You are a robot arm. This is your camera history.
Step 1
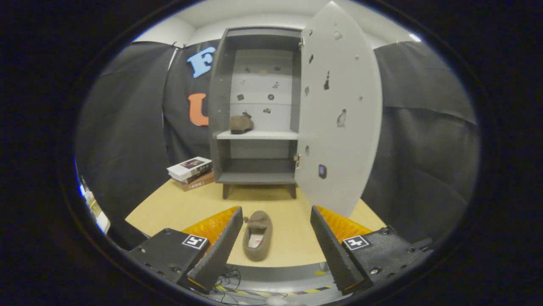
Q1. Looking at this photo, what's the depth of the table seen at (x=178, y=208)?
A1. 459 millimeters

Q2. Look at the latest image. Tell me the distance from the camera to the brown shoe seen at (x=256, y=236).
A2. 370 millimeters

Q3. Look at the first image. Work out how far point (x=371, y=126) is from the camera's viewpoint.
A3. 170 millimeters

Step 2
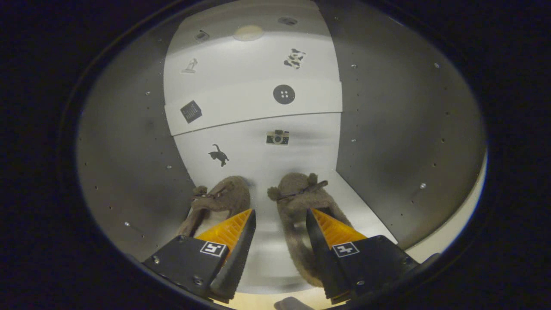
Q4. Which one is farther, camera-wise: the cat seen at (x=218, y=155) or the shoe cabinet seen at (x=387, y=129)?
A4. the cat

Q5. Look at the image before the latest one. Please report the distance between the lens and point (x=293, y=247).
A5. 327 millimeters

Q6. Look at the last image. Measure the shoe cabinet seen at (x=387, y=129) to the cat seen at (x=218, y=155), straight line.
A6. 297 millimeters

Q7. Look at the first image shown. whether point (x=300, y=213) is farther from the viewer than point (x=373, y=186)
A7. no

